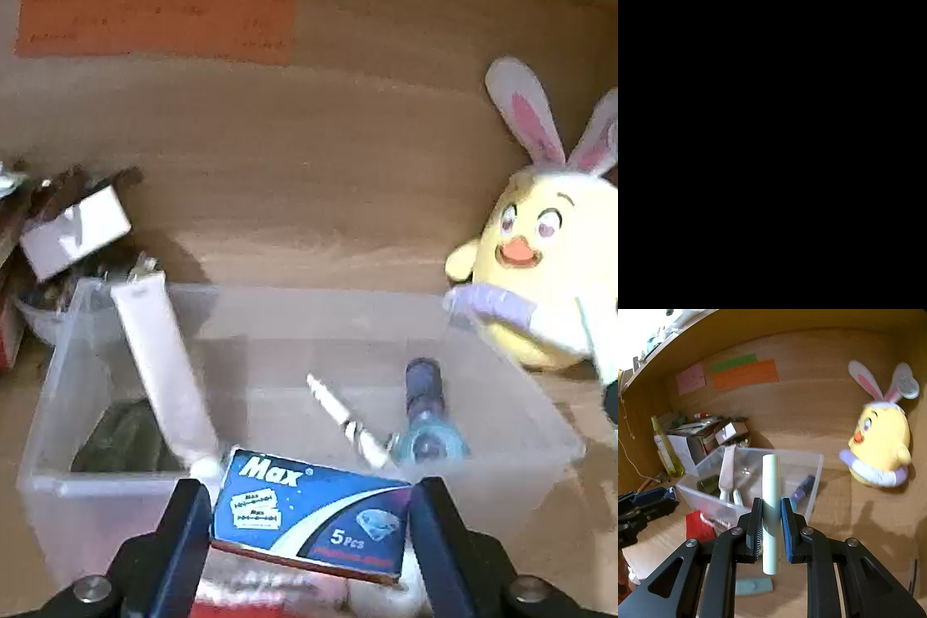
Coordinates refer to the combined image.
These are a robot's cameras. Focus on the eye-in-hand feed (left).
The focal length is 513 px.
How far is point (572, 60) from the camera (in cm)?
39.7
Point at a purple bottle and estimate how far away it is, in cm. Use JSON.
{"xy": [426, 407], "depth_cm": 33.1}
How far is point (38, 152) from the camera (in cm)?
32.7
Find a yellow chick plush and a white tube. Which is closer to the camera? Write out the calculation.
Yellow chick plush: pixel (554, 257), depth ≈ 36.8 cm
White tube: pixel (162, 356), depth ≈ 27.5 cm
Comparison: 27.5 < 36.8
Closer: white tube
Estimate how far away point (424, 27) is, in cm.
35.7
